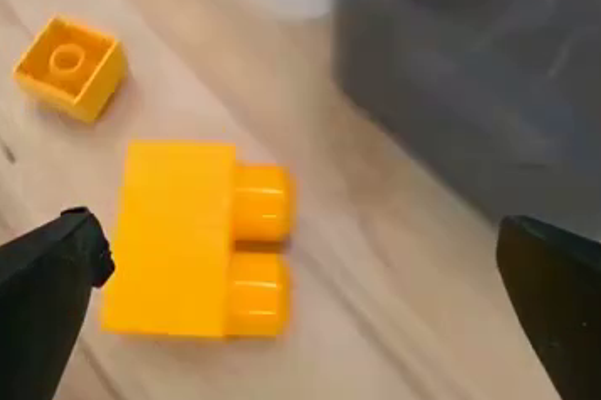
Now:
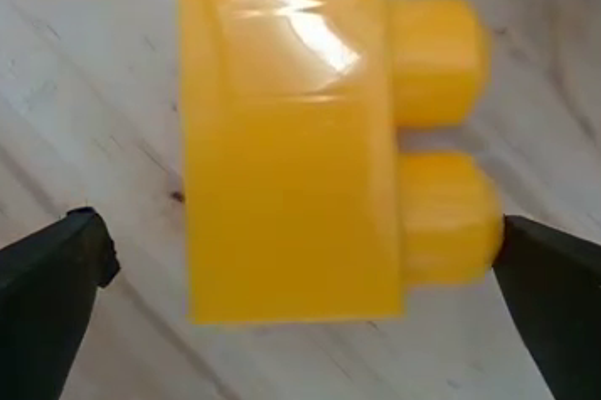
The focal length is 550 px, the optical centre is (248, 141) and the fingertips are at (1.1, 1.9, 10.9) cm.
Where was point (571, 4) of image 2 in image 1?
[377, 183]
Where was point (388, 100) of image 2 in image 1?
[229, 218]
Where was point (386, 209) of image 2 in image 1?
[219, 277]
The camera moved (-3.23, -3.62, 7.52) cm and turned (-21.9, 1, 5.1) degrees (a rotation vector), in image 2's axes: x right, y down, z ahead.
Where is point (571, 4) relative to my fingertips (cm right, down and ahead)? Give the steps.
Same point in image 1: (377, 183)
Lens distortion: small
Corrected for the turn = (377, 183) rotated by (21.9, -1, -5.1) degrees = (367, -44)
Parallax in x = 367 - 571 = -204 px
Pixels from centre = 367 - 248 = 119 px
Depth = (focal length · move right - pixels from centre · move ahead) / parallax = (550 · (-3.23) - 119 · 7.52) / (-204) = (-1776.5 - 894.88) / (-204) = -2671.38 / (-204) = 13.1 cm
Right of the camera = (x - centre x) · depth / focal length = (571 - 248) · 13.1 / 550 = 7.7 cm
Down from the camera = (y - centre y) · depth / focal length = (4 - 141) · 13.1 / 550 = -3.3 cm
From the fingertips = (right, down, depth) - fingertips = (7.7, -3.3, 13.1) - (1.1, 1.9, 10.9) = (6.6, -5.2, 2.2) cm
Between the fingers? no
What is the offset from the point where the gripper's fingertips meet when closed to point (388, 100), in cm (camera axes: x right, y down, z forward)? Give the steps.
Same point in image 1: (229, 218)
Lens distortion: small
Corrected for the turn = (229, 218) rotated by (21.9, -1, -5.1) degrees = (216, 7)
Parallax in x = 216 - 388 = -172 px
Pixels from centre = 216 - 248 = -32 px
Depth = (focal length · move right - pixels from centre · move ahead) / parallax = (550 · (-3.23) - (-32) · 7.52) / (-172) = (-1776.5 - (-240.64)) / (-172) = -1535.86 / (-172) = 8.9 cm
Right of the camera = (x - centre x) · depth / focal length = (388 - 248) · 8.9 / 550 = 2.3 cm
Down from the camera = (y - centre y) · depth / focal length = (100 - 141) · 8.9 / 550 = -0.7 cm
From the fingertips = (right, down, depth) - fingertips = (2.3, -0.7, 8.9) - (1.1, 1.9, 10.9) = (1.2, -2.6, -2.0) cm
Between the fingers? no
